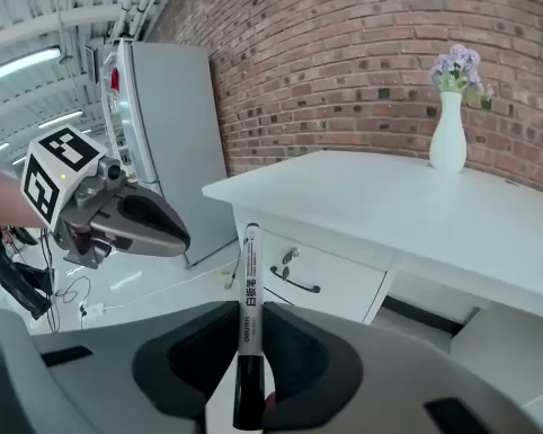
distance from camera to the drawers located at (328, 269), in centimetres? Format: JSON
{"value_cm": 28.7}
distance from camera to the black-and-white marker pen located at (248, 303), in centimetres? Format: JSON
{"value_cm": 10.5}
distance from camera to the surface at (171, 265), in centimetres? Format: JSON
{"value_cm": 126.3}
distance from camera to the surface at (401, 123), in centimetres? Format: JSON
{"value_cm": 53.1}
distance from camera to the surface at (126, 88), in centimetres? Format: JSON
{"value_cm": 61.7}
distance from camera to the surface at (287, 89), in centimetres? Format: JSON
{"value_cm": 76.2}
depth from camera for the surface at (256, 157)
Give it in centimetres. Format: JSON
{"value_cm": 110.2}
